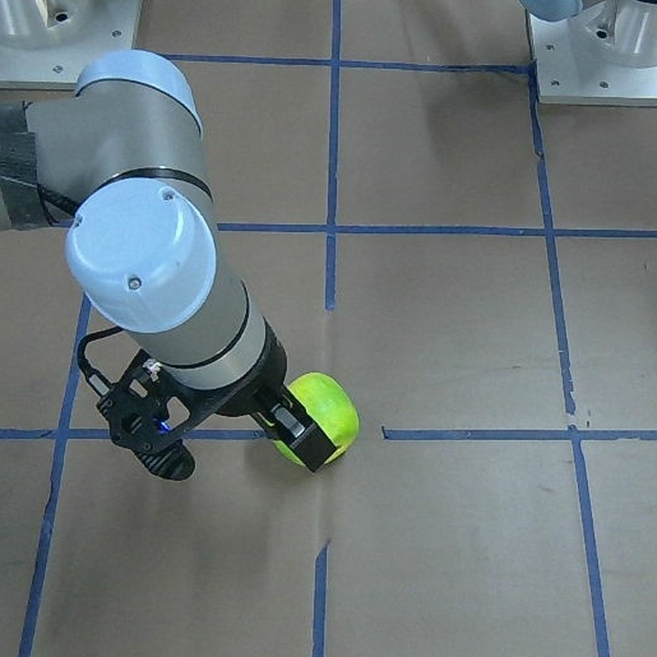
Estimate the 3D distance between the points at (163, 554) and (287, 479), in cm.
12.7
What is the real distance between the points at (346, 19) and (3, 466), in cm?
66.7
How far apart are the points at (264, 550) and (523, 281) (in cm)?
38.4
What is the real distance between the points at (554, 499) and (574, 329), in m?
0.187
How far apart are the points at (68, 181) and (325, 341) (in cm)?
39.9
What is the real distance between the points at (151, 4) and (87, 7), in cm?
8.3
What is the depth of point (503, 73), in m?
1.093
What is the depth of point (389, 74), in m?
1.090
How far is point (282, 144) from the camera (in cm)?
102.9
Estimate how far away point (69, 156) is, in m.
0.538
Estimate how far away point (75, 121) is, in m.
0.542
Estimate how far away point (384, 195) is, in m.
0.995
